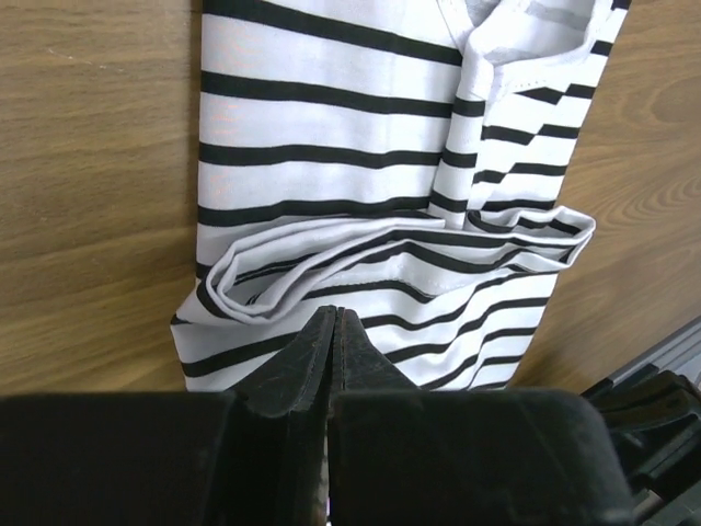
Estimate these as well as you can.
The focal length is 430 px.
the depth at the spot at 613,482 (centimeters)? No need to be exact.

It's roughly 3 cm from the lens.

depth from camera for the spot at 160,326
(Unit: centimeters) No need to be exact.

Close to 14 cm.

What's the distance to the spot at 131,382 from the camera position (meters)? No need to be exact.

It's about 0.14 m away.

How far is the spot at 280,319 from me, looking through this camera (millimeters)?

152 mm or so.

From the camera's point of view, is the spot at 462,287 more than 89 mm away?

Yep.

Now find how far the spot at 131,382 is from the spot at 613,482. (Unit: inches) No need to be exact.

Looks like 6 in.

